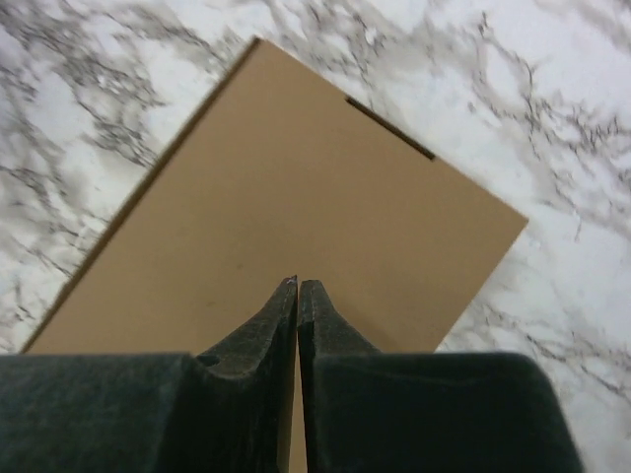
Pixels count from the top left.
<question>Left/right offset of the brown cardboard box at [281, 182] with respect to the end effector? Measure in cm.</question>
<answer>1.2 cm left</answer>
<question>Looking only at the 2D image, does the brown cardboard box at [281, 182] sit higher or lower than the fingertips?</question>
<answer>higher</answer>
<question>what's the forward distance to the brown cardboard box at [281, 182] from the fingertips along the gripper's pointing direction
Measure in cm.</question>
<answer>approx. 8.0 cm</answer>
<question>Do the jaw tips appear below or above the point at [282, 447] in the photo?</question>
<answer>above</answer>
